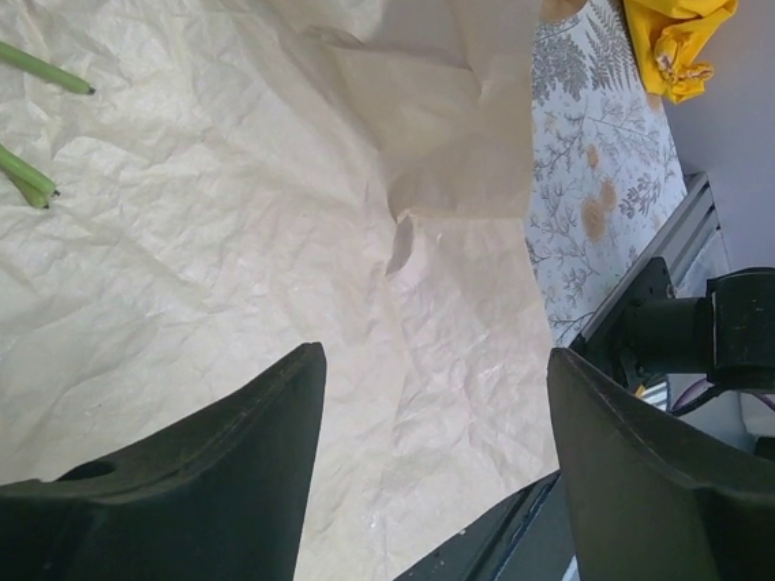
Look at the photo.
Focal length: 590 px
Q1. I need the approach-axis distance from the fingertips to the paper at (289, 167).
A1. 132 millimetres.

Q2. to reach the paper at (289, 167) do the jaws go right? Answer yes or no.
A2. No.

